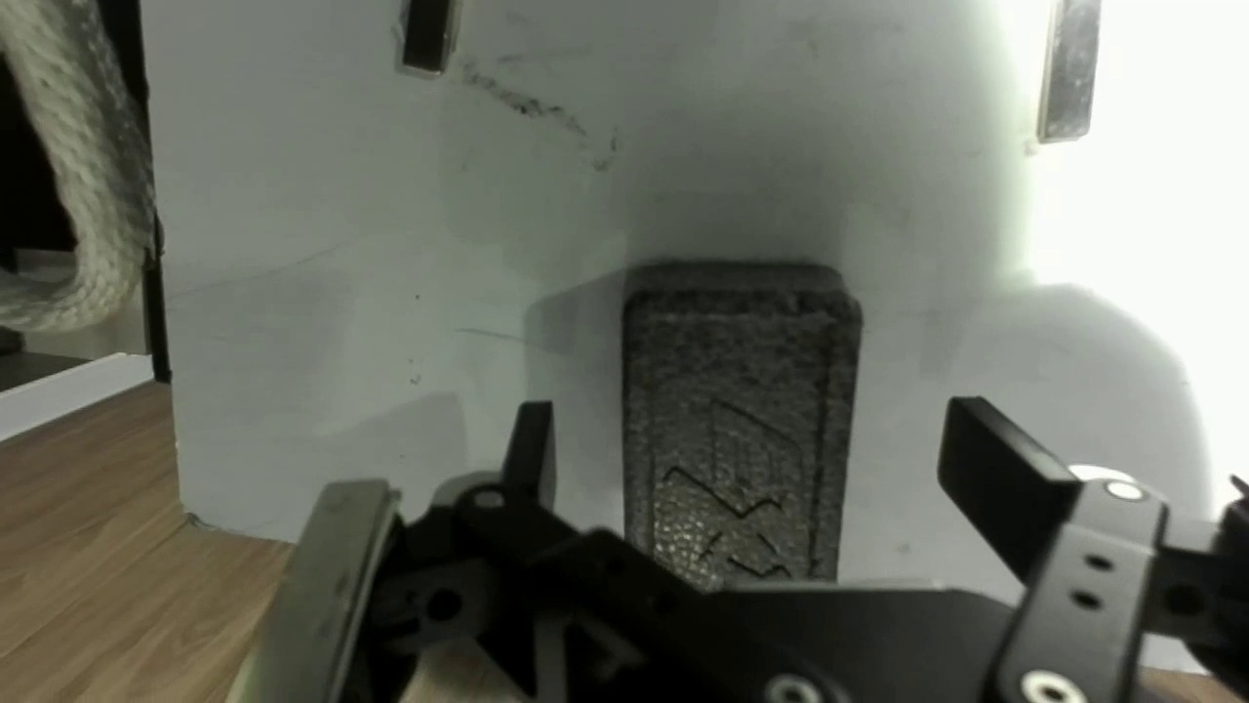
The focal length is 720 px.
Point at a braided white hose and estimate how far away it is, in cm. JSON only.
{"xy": [54, 40], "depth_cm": 17.8}
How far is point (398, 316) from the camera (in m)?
0.183
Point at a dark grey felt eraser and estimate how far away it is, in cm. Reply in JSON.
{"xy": [744, 330], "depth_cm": 14.7}
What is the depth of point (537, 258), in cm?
17.5
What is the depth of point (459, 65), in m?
0.164
